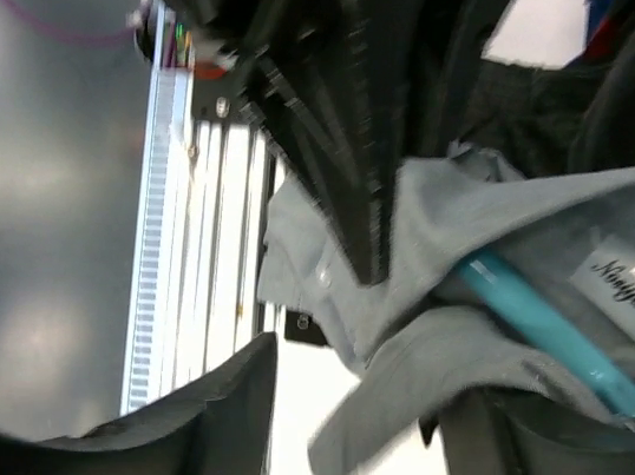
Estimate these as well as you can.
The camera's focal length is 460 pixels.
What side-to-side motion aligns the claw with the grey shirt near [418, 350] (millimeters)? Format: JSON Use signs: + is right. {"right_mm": 17}
